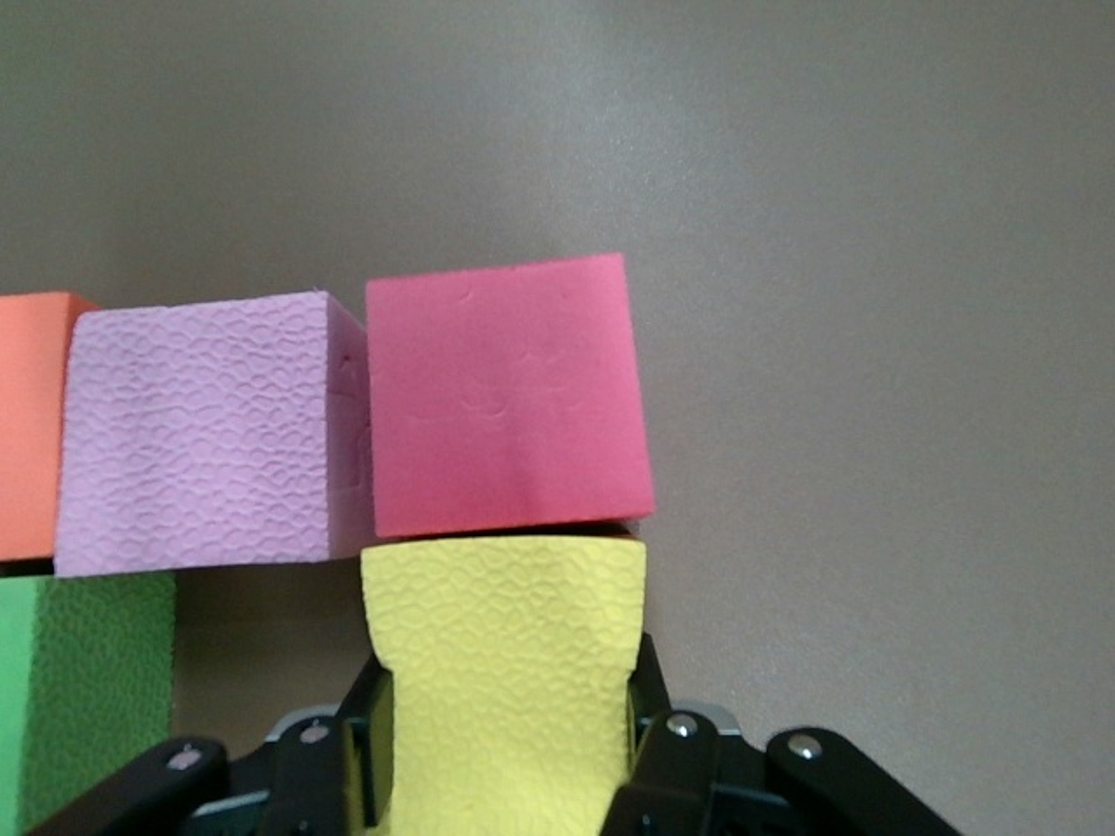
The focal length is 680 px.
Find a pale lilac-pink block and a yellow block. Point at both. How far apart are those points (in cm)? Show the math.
Pale lilac-pink block: pixel (215, 436), depth ≈ 14.1 cm
Yellow block: pixel (506, 636), depth ≈ 13.2 cm
Offset across the image ≈ 7.3 cm
Depth offset = 14.1 − 13.2 = 0.9 cm
Total distance = √(offset across the image² + depth offset²) = √(7.3² + 0.9²) = 7.4 cm
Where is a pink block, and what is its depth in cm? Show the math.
Pixel: (509, 404)
Opposite edges: (372, 413), (637, 384)
Span in pixels = √((637 − 372)² + (413 − 384)²) = 267 px
Physical span ≈ 5.7 cm
Depth = focal length × physical span / span in pixels = 680 × 5.7 / 267 = 14.5 cm
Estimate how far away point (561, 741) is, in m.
0.13
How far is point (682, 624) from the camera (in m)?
0.19
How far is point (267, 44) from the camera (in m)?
0.24
